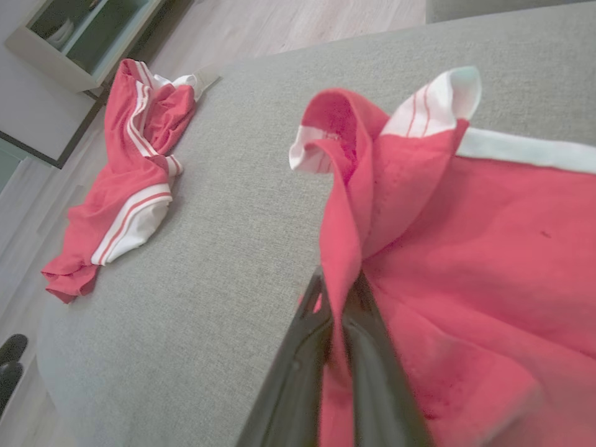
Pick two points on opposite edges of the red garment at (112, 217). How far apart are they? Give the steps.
True size ≈ 28.8 cm
Edges: (84, 294), (165, 79)
Apparent size = √((165 - 84)² + (294 - 79)²) = 230 px
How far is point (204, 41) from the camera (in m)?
1.480
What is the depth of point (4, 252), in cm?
175.2
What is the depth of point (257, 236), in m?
0.234
